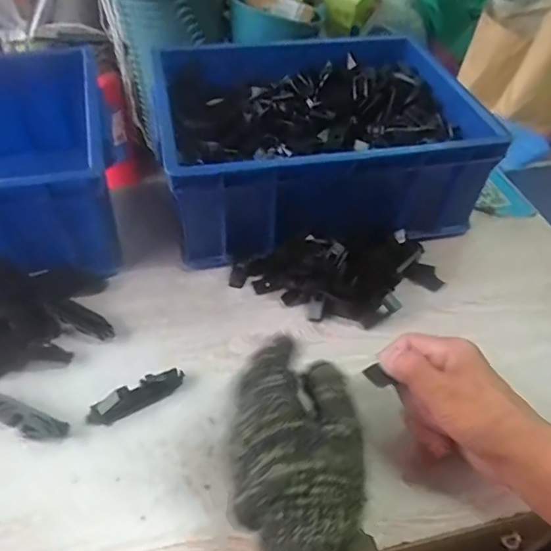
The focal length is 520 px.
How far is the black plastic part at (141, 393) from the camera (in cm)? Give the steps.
Edges: (86, 419), (184, 372)
Real size ≈ 9.0 cm
Size in the image = √((184 − 86)² + (419 − 372)²) = 109 px
Distance = focal length × real size ÷ size in the image = 520 × 9.0 ÷ 109 = 42.9 cm
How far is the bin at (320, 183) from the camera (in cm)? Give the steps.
Edges: (166, 175), (509, 131)
Real size ≈ 40.1 cm
Size in the image = √((509 − 166)² + (175 − 131)²) = 346 px
Distance = focal length × real size ÷ size in the image = 520 × 40.1 ÷ 346 = 60.3 cm
